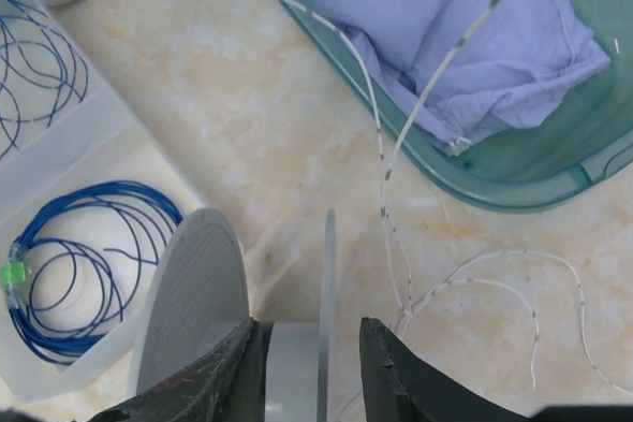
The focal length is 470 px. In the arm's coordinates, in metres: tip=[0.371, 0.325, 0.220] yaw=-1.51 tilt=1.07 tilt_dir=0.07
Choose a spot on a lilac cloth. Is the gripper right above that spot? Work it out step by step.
Lilac cloth: at (531, 54)
Going straight down, the gripper lands at: (323, 343)
Offset right in the picture ≈ 0.140 m
Offset up in the picture ≈ 0.186 m
Picture right, in the arm's axes = (cos(yaw), sin(yaw)) = (cos(-1.51), sin(-1.51)) = (0.061, -0.998)
Picture up, in the arm's axes = (-sin(yaw), cos(yaw)) = (0.998, 0.061)
Move = offset right × picture right + offset up × picture up = 0.140 × (0.061, -0.998) + 0.186 × (0.998, 0.061) = (0.194, -0.128) m
New position = tip + move = (0.371, 0.325) + (0.194, -0.128) = (0.565, 0.197) m
Length of the move = √(0.194² + (-0.128)²) = 0.232 m
Lined up (within 0.02 m)? 0.232 ≥ 0.02, so no
